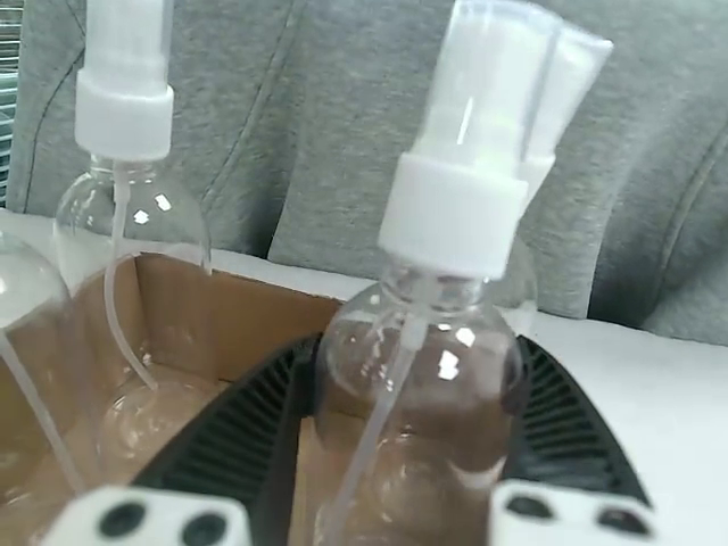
1. I need to know if point <321, 212> is closer than 20 cm to the camera.
No.
2. I need to know if point <671, 181> is closer than 15 cm to the camera.
No.
3. I need to know if point <33, 480> is closer than 25 cm to the camera.
Yes.
4. I need to know if point <685, 476> is closer than 40 cm to the camera.
Yes.
5. I need to know if point <571, 524> is closer than 4 cm to the camera.
No.
6. I need to know if point <188, 461> is closer than 7 cm to the camera.
No.
7. Need depth of point <305, 98> from the camera. In centimetres, please.
26.4
8. Estimate the distance that separates point <571, 524> and point <305, 98>. In centimetres, please.
23.8
